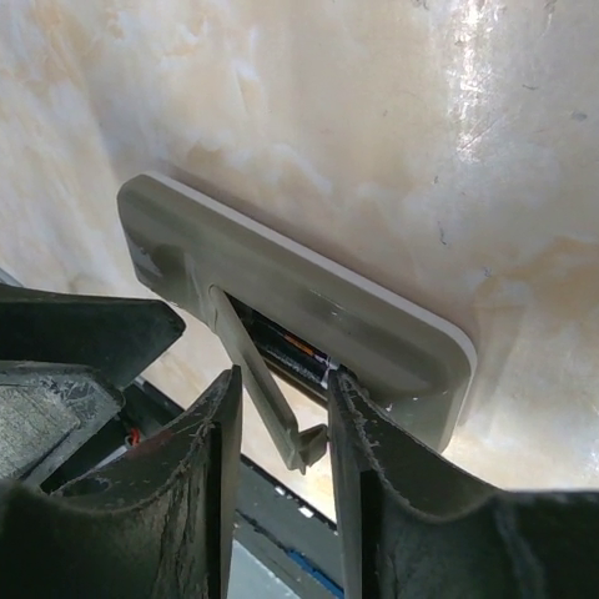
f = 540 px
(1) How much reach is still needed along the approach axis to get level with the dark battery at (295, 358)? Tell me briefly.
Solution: The gripper's remaining advance to be level with the dark battery at (295, 358) is 0.8 centimetres.
